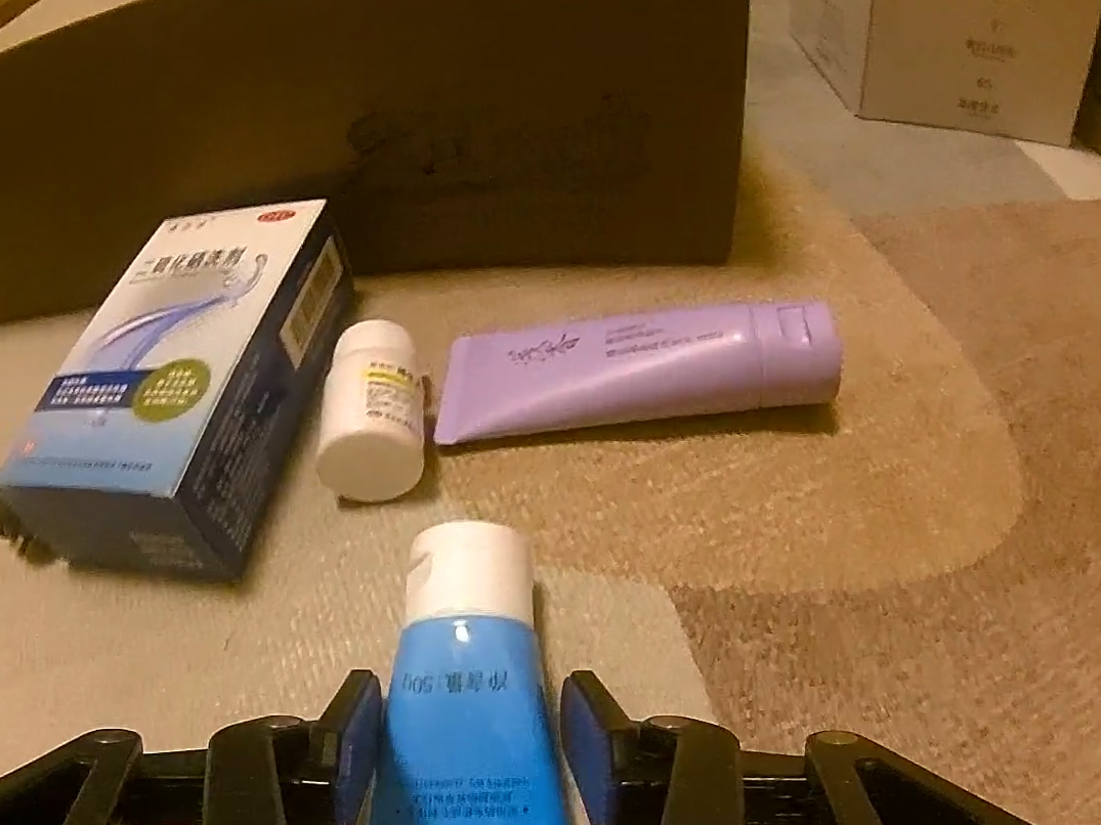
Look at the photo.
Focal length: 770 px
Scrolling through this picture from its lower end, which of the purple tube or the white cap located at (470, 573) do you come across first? the white cap
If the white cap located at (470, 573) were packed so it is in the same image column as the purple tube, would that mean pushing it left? no
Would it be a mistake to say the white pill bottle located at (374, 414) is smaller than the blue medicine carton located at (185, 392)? no
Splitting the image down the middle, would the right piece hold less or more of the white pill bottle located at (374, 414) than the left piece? less
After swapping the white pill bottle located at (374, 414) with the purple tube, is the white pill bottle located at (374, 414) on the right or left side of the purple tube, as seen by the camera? right
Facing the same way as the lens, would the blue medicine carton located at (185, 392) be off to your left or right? left
